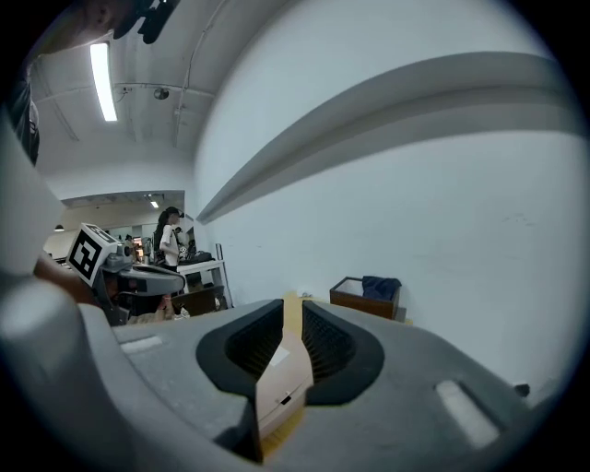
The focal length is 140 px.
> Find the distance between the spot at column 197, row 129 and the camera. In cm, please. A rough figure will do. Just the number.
189
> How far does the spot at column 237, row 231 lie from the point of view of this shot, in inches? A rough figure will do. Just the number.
50
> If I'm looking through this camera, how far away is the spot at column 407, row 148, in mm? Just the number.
330
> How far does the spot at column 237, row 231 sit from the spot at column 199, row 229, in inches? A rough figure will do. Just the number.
80
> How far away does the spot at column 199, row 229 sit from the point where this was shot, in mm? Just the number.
2641
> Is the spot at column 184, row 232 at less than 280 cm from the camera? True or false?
false
